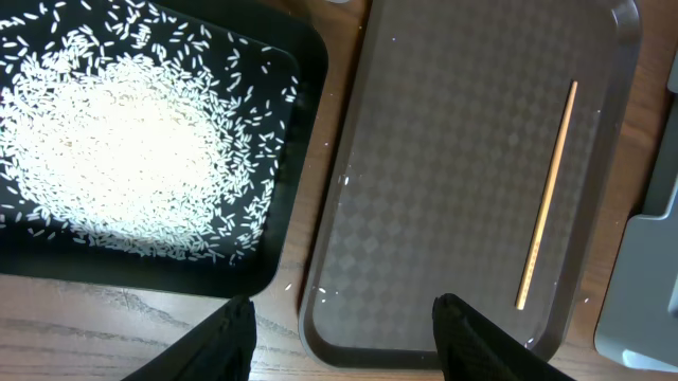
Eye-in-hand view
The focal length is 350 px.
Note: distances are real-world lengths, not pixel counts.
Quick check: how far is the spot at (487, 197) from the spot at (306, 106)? Roughly 7.7 inches
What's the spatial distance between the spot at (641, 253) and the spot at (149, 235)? Roughly 19.5 inches
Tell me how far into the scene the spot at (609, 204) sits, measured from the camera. Roughly 15.4 inches
